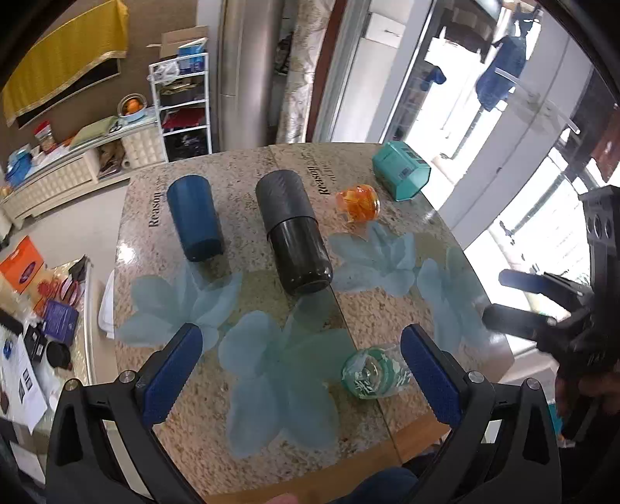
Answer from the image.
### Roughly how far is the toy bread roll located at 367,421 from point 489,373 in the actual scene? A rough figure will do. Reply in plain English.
I can't tell, because I don't see any toy bread roll.

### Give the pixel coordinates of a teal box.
401,169

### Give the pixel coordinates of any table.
372,310

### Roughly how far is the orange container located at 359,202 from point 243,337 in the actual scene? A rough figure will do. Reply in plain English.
About 26 cm apart.

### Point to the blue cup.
194,217

